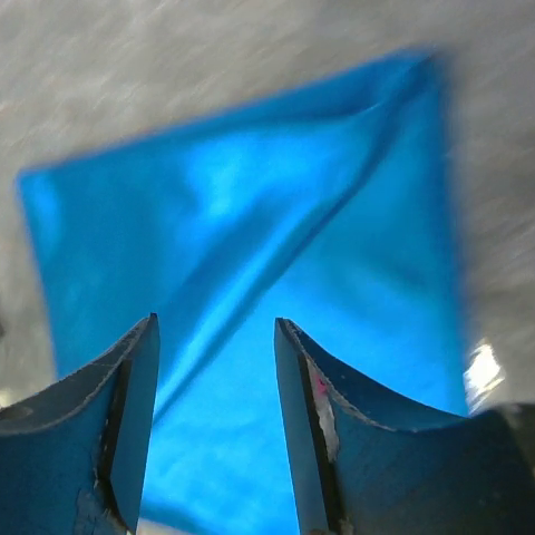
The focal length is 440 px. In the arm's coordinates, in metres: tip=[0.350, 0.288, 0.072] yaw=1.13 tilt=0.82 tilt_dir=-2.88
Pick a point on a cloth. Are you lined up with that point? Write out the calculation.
Cloth: at (313, 279)
Where the gripper would land if lowered straight down: (288, 287)
Offset right in the picture: about 0.012 m
Offset up in the picture: about 0.006 m
Picture right, in the arm's axes = (cos(yaw), sin(yaw)) = (cos(1.13), sin(1.13)) = (0.427, 0.904)
Picture up, in the arm's axes = (-sin(yaw), cos(yaw)) = (-0.904, 0.427)
Move = offset right * picture right + offset up * picture up = 0.012 * (0.427, 0.904) + 0.006 * (-0.904, 0.427) = (0.000, 0.013) m
New position = tip + move = (0.350, 0.288) + (0.000, 0.013) = (0.350, 0.301) m
Length of the move = sqrt(0.000^2 + 0.013^2) = 0.013 m
Lined up (within 0.02 m)? 0.013 < 0.02, so yes
